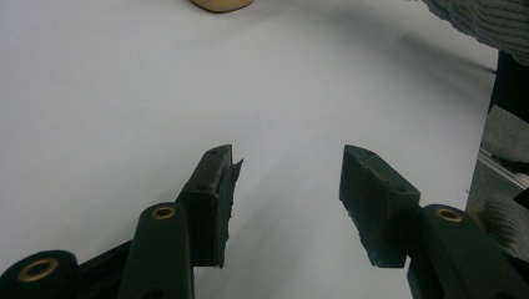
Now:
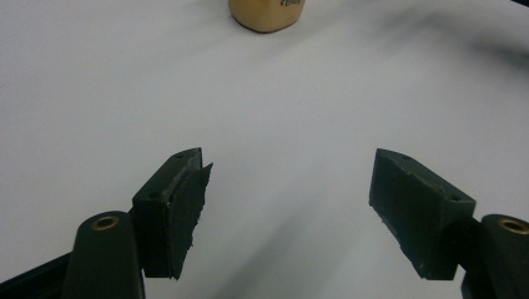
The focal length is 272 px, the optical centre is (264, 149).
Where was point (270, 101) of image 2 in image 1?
[221, 81]
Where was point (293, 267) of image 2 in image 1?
[242, 244]
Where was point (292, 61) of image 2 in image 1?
[246, 42]
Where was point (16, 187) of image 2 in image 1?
out of view
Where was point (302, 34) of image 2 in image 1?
[257, 15]
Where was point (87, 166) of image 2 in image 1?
[13, 149]
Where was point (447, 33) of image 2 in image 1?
[397, 20]
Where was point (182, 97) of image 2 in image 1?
[127, 76]
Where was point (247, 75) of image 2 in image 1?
[198, 55]
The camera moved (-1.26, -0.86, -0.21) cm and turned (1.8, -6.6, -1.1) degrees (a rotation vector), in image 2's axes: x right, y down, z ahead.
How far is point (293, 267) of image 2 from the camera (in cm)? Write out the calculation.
Same point in image 1: (242, 244)
Lens distortion: small
With the camera's turn undone = (242, 244) rotated by (-1.8, 6.6, 1.1) degrees = (271, 253)
Disparity in x = 271 - 293 = -22 px
Pixels from centre = 271 - 264 = 7 px
Depth = (focal length * move right - pixels from centre * move ahead) / disparity = (272 * (-1.26) - 7 * (-0.21)) / (-22) = (-342.72 - (-1.47)) / (-22) = -341.25 / (-22) = 15.5 cm
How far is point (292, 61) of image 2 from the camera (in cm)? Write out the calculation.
Same point in image 1: (246, 42)
Lens distortion: small
With the camera's turn undone = (246, 42) rotated by (-1.8, 6.6, 1.1) degrees = (279, 52)
Disparity in x = 279 - 292 = -13 px
Pixels from centre = 279 - 264 = 15 px
Depth = (focal length * move right - pixels from centre * move ahead) / disparity = (272 * (-1.26) - 15 * (-0.21)) / (-13) = (-342.72 - (-3.15)) / (-13) = -339.57 / (-13) = 26.1 cm
